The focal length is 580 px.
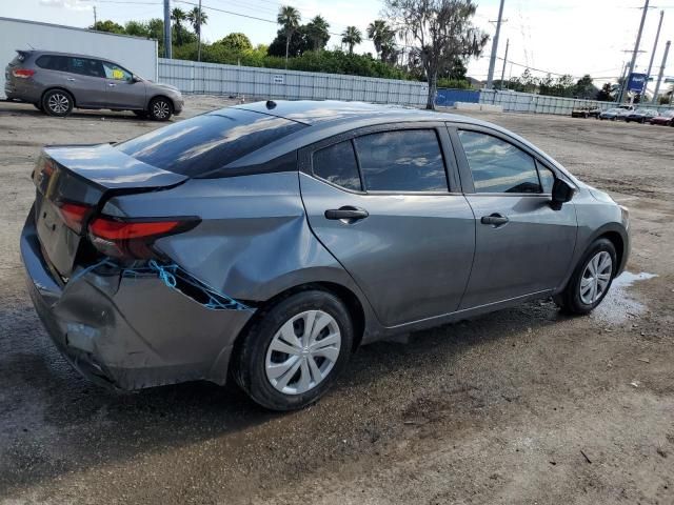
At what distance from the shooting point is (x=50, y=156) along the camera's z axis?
3.21m

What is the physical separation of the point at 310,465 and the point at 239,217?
1.24 meters

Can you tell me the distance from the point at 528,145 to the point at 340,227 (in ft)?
6.17

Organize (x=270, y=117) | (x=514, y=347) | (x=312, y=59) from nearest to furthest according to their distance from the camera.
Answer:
1. (x=270, y=117)
2. (x=514, y=347)
3. (x=312, y=59)

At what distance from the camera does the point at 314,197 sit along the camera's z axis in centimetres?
303

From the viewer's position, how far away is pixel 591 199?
15.0ft

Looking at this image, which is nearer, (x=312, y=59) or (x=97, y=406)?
(x=97, y=406)

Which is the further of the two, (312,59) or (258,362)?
(312,59)

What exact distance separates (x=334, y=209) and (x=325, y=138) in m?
0.43

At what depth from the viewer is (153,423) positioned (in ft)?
9.80

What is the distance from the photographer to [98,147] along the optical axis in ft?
11.9

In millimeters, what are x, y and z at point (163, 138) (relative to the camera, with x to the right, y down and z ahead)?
(-1067, -704, 3568)

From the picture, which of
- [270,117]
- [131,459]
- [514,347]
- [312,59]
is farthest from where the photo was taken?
[312,59]

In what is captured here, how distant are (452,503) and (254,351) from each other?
3.78ft

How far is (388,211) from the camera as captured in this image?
3.26 m

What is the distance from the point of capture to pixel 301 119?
3400 millimetres

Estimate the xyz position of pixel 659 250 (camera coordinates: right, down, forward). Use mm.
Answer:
(4003, -20, 7184)

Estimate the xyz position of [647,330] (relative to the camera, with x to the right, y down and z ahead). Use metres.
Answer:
(2.53, 0.64, 4.72)

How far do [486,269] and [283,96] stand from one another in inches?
1395

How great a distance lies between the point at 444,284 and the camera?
3.60 meters

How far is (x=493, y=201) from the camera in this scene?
3826mm

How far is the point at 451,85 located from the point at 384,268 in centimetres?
6682

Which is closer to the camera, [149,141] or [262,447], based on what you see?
[262,447]
